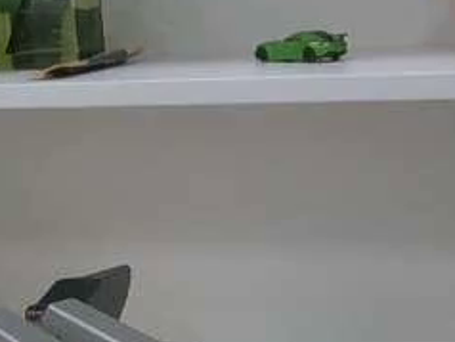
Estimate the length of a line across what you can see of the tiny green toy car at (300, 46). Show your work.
Physical size ≈ 7.7 cm
Endpoints: (257, 46), (346, 46)
Apparent size = 346 − 257 = 89 px
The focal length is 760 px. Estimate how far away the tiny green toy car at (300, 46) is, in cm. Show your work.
Distance from the camera = focal length × physical size ÷ apparent size = 760 × 7.7 ÷ 89 = 65.8 cm
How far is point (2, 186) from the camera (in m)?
0.856
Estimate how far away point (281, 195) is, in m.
0.784
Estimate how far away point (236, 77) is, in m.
0.534
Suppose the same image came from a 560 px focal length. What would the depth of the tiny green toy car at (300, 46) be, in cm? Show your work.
Distance from the camera = focal length × physical size ÷ apparent size = 560 × 7.7 ÷ 89 = 48.4 cm
